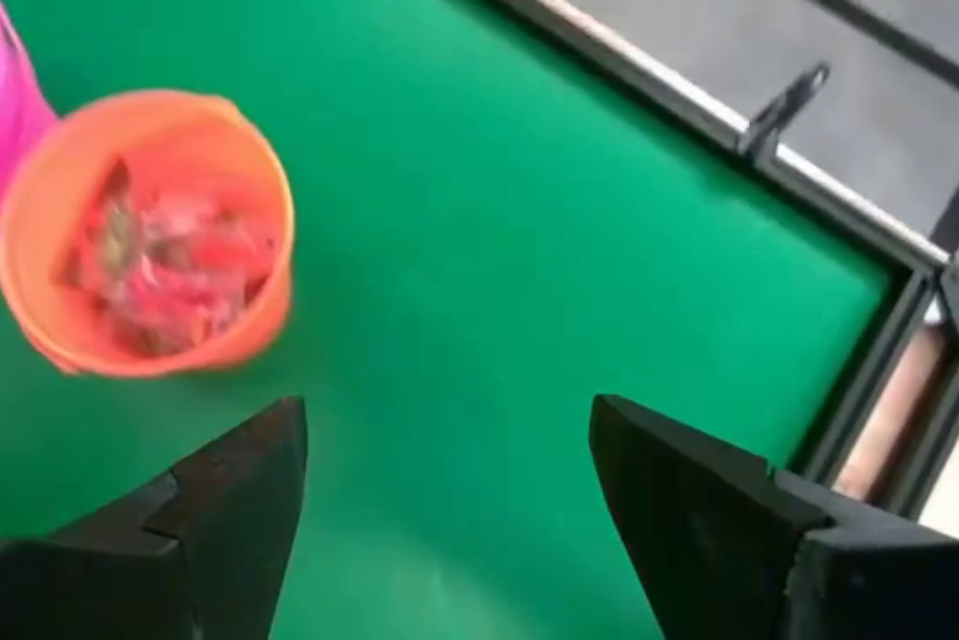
Q1. Robot self-check: advance 0.1 m in gripper direction; still short of the orange bucket @ (187, 134)? True or false?
A1. true

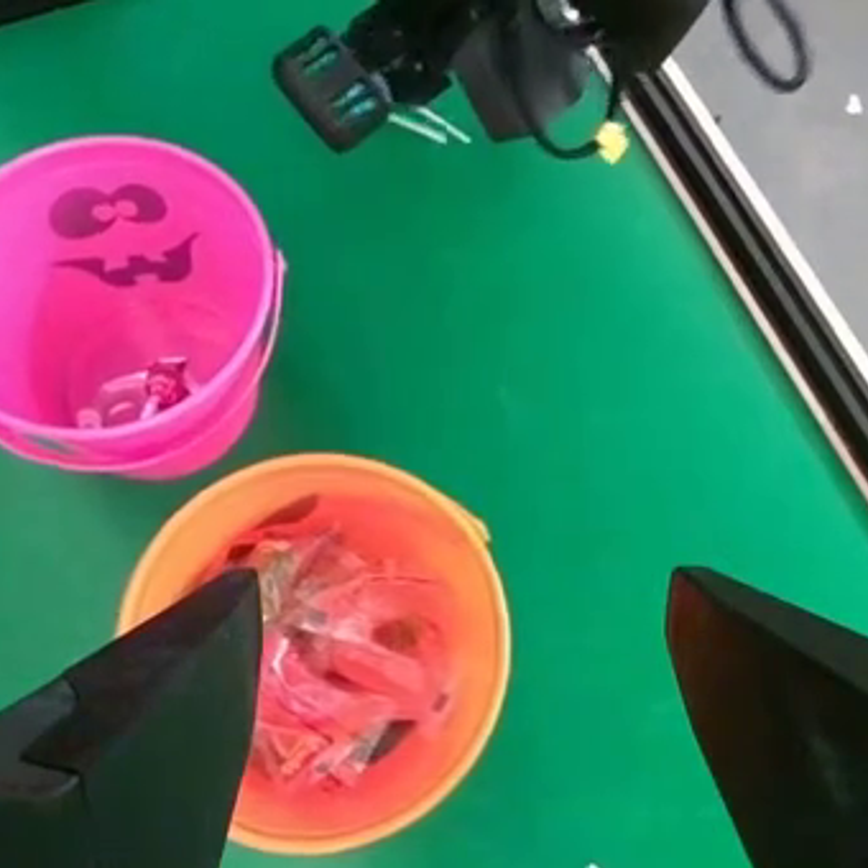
Q2. Robot self-check: advance 0.09 m in gripper direction; still short of the orange bucket @ (422, 532)? True or false?
A2. true

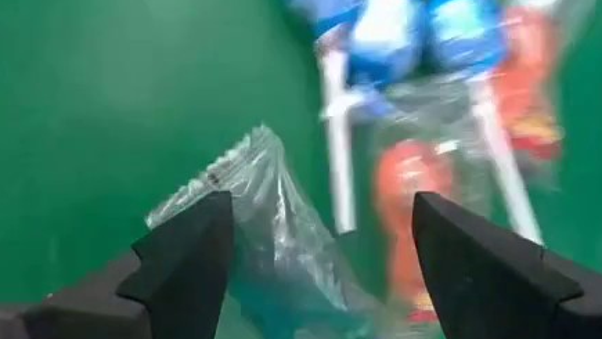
Q3. Robot self-check: advance 0.05 m in gripper direction; still short of the small candy @ (388, 29)? True or false?
A3. false

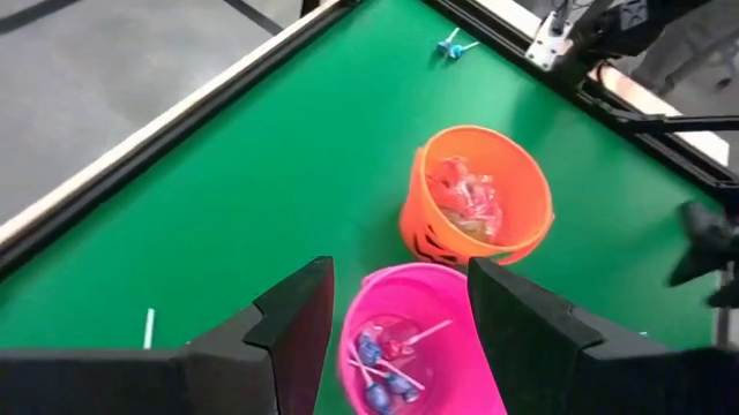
Q4. Robot self-check: advance 0.2 m in gripper direction; still short of the orange bucket @ (440, 243)? True or false?
A4. true

